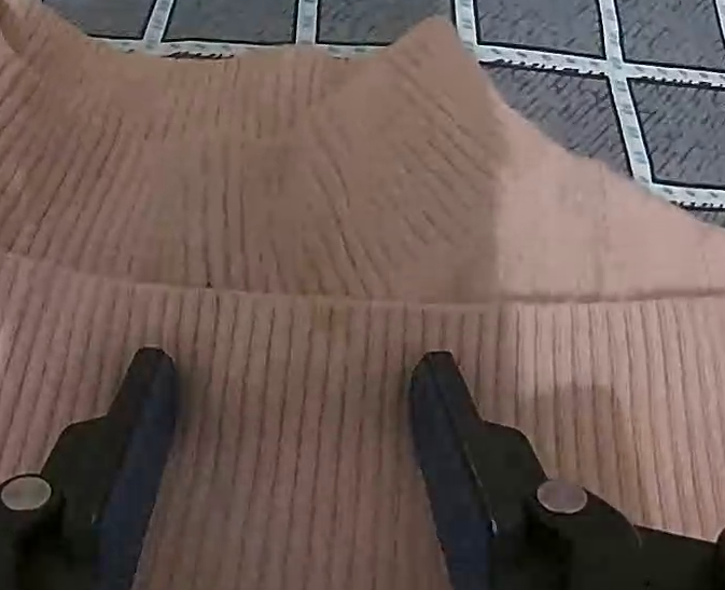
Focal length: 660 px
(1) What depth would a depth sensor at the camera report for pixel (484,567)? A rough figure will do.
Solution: It's roughly 78mm from the lens.
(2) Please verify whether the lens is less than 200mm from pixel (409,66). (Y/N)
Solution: Y
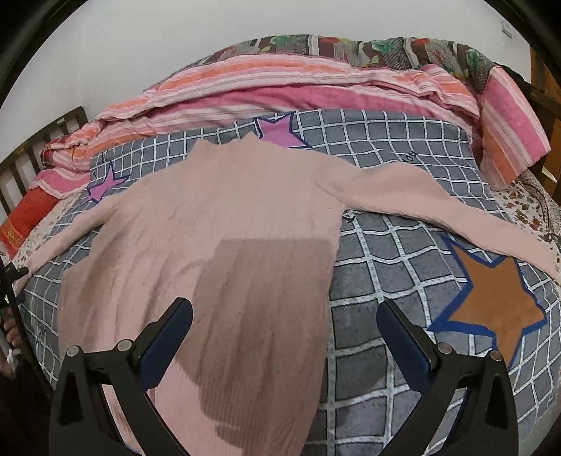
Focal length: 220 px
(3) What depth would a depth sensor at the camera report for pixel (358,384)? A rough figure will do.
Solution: It's roughly 115mm from the lens.
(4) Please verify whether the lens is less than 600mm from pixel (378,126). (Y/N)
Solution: Y
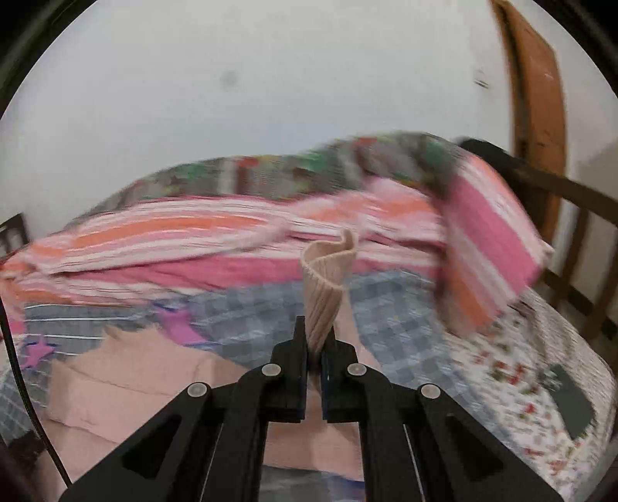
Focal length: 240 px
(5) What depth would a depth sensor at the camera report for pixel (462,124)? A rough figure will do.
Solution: It's roughly 507mm from the lens.
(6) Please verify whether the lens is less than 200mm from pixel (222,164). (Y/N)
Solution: N
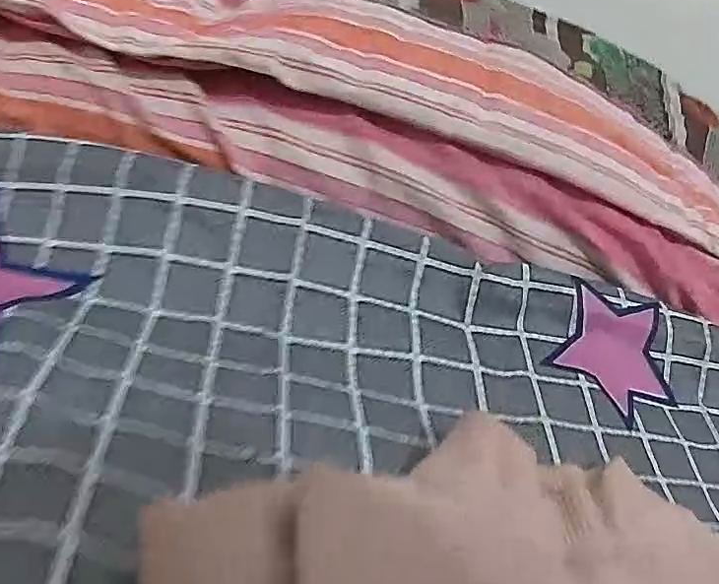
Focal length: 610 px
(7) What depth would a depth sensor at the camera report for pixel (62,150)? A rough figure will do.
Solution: It's roughly 383mm from the lens.
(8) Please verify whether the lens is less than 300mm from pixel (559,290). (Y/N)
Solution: N
